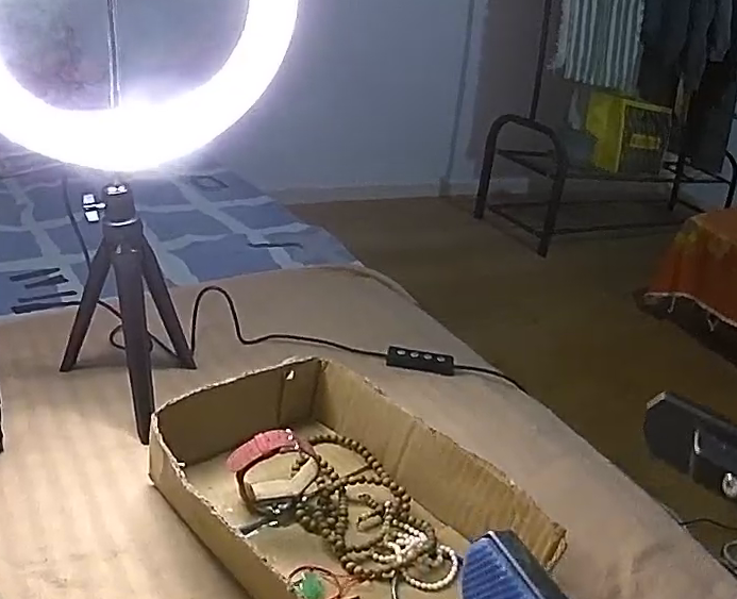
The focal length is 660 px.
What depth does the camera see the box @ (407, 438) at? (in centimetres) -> About 48.9 centimetres
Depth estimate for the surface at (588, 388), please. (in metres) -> About 1.386 metres
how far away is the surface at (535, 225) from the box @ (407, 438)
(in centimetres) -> About 188.9 centimetres
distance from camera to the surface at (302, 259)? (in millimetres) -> About 902 millimetres
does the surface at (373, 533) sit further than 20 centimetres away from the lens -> Yes
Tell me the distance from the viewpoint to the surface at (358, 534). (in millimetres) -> About 445 millimetres
